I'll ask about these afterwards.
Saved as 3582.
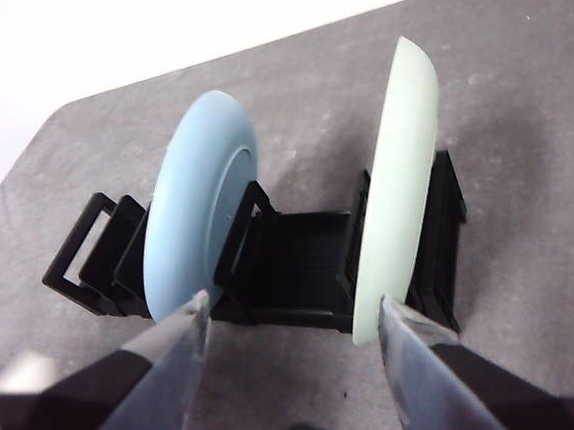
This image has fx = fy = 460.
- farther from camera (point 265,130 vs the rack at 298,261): point 265,130
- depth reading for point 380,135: 9 in
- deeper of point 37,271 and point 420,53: point 37,271
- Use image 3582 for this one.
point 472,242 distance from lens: 14 in
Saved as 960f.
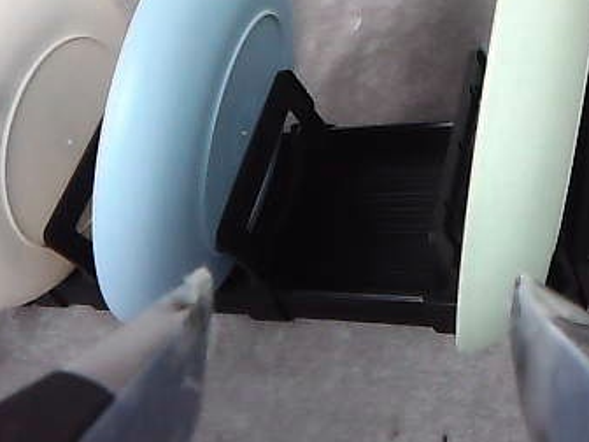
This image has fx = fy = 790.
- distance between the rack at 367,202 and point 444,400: 5 in
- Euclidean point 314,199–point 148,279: 6 in
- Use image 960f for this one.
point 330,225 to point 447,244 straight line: 4 in
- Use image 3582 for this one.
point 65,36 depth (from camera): 32 in
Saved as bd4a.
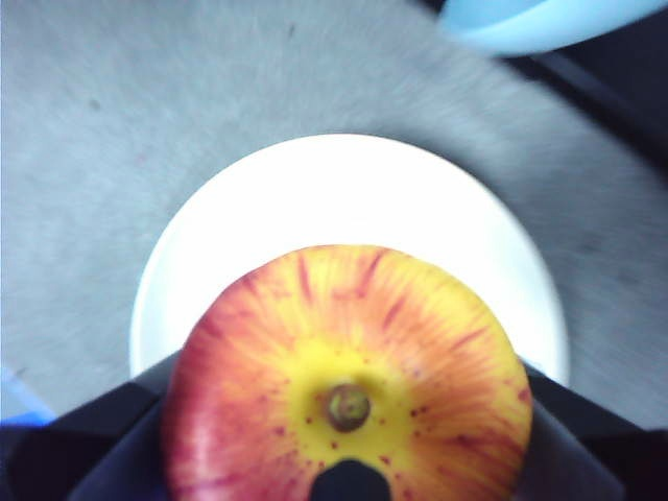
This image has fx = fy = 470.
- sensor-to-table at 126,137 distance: 11 in
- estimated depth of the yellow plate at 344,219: 10 in
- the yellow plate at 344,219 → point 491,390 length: 7 in
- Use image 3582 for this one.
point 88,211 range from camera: 20 in
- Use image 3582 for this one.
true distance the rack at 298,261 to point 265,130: 9 in
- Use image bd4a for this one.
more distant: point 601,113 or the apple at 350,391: point 601,113
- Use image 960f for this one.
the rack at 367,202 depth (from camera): 17 in
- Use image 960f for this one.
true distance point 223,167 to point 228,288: 3 in
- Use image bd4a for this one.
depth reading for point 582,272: 9 in
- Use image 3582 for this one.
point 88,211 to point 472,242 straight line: 16 in
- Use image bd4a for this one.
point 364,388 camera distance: 3 in
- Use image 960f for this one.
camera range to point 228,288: 17 in
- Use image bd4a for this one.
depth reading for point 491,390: 3 in
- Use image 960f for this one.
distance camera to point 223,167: 14 in
